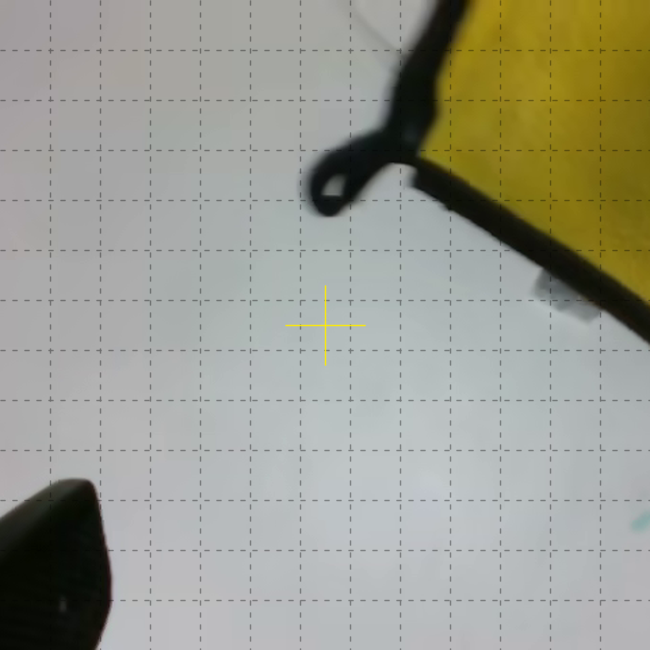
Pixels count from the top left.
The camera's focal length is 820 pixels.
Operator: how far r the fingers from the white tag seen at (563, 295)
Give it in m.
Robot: The white tag seen at (563, 295) sits 0.195 meters from the gripper's fingertips.
